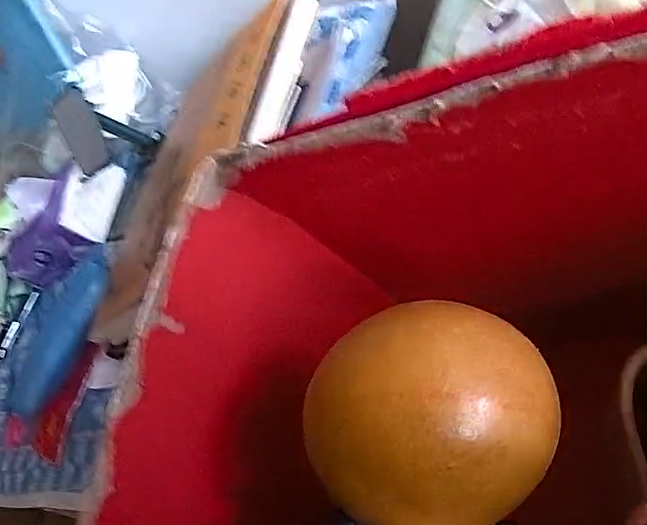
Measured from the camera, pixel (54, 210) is 688 millimeters away.
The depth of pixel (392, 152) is 171 millimeters.
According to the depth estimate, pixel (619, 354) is 223 millimeters from the camera.
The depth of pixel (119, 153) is 682 millimeters.
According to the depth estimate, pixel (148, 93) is 737 millimeters from the camera.
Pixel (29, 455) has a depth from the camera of 579 millimeters.
